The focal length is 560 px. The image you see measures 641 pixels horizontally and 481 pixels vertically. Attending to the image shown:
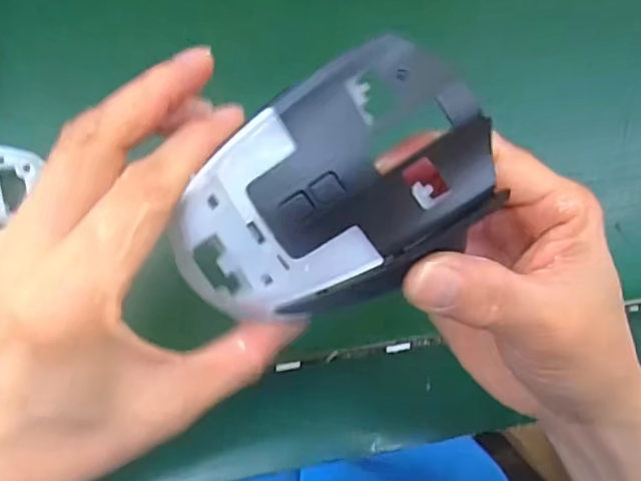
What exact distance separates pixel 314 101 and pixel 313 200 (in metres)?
0.03

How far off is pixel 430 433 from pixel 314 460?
62mm

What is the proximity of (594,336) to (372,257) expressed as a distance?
0.08 metres

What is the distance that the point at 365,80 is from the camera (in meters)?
0.15

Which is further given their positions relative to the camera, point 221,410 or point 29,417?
point 221,410

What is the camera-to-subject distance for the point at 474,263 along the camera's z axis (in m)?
0.16

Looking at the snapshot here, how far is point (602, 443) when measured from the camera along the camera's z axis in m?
0.21

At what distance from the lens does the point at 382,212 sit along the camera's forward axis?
6.05 inches

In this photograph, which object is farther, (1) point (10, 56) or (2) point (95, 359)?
(1) point (10, 56)

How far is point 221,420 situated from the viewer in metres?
0.28

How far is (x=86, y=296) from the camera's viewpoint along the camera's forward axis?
14.7 cm

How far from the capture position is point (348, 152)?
0.15 meters

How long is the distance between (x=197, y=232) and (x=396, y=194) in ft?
0.21

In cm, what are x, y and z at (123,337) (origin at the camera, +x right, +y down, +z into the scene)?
(-5.6, 2.7, 15.8)

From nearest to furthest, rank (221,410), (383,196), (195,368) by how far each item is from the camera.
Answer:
(383,196) → (195,368) → (221,410)

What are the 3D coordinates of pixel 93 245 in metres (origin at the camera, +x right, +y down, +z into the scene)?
(-0.061, 0.001, 0.151)

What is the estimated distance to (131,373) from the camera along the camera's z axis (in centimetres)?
16.5

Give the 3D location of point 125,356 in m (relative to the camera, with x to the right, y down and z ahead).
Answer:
(-0.056, 0.033, 0.161)

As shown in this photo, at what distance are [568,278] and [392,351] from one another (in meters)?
0.13

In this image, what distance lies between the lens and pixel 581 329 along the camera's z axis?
6.84 inches

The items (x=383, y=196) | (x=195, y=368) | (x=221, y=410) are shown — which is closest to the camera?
(x=383, y=196)

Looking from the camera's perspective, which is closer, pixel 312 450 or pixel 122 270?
pixel 122 270

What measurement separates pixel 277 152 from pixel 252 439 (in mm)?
181
